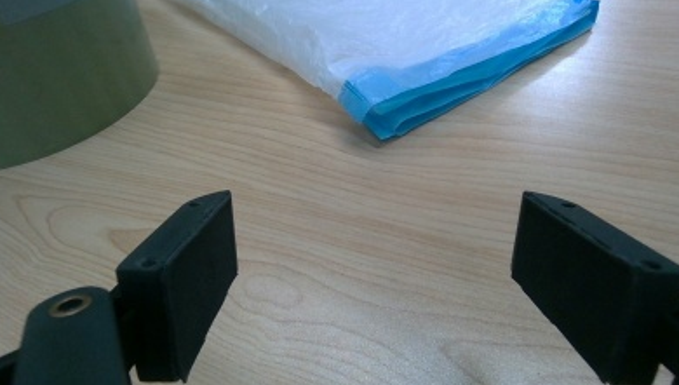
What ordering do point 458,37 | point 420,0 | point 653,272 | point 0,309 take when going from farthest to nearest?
1. point 420,0
2. point 458,37
3. point 0,309
4. point 653,272

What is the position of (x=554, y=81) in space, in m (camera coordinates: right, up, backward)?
(0.132, 0.069, -0.231)

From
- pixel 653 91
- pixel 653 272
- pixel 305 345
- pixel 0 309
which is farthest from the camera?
pixel 653 91

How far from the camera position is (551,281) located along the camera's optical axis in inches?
3.29

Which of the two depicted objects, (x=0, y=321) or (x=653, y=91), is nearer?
(x=0, y=321)

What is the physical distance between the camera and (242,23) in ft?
0.96

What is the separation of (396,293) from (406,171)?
67mm

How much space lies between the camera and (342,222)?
16.9 centimetres

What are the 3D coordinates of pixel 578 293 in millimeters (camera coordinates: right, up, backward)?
(48, -20, -75)

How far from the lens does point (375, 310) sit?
138 mm

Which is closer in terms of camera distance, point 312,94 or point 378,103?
point 378,103

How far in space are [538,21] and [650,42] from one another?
0.07 m

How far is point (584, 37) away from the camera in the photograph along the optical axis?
0.866 feet

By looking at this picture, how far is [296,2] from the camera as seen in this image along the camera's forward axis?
318mm

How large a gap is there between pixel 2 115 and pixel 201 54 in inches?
5.56

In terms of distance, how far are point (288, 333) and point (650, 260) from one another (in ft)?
0.35

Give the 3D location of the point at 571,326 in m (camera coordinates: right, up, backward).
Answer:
(0.048, -0.028, -0.077)

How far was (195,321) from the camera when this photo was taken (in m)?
0.07

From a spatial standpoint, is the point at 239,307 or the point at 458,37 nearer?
the point at 239,307

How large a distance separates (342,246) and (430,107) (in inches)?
3.84

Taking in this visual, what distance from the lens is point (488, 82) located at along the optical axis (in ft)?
0.75

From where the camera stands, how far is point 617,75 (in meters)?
0.23

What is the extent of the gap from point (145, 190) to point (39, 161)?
84 mm
